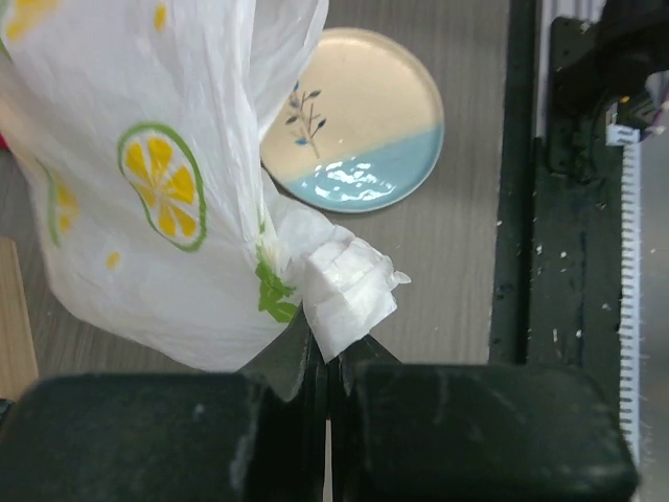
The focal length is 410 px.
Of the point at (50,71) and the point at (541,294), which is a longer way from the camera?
point at (541,294)
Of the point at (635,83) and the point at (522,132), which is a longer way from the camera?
point at (522,132)
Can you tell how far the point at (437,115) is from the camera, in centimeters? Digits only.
45.0
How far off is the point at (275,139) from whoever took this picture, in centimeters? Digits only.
42.8
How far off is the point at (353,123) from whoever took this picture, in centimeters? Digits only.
44.2
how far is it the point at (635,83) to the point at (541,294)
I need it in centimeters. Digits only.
22.1
